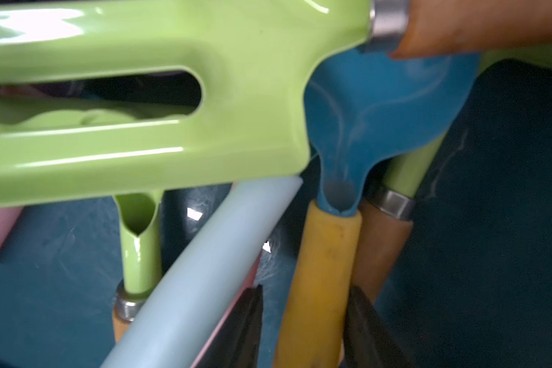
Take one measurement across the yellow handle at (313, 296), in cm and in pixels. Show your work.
Actual size ≈ 1.9 cm
Endpoints: (290, 291), (346, 304)
Apparent size = √((346 - 290)² + (304 - 291)²) = 57 px
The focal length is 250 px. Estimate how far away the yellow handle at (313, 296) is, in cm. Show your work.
Distance from the camera = focal length · actual size / apparent size = 250 · 1.9 / 57 = 8.3 cm
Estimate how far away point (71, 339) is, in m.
0.126
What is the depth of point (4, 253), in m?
0.112
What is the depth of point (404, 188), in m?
0.092
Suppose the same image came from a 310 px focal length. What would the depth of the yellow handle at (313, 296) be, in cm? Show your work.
Distance from the camera = focal length · actual size / apparent size = 310 · 1.9 / 57 = 10.3 cm
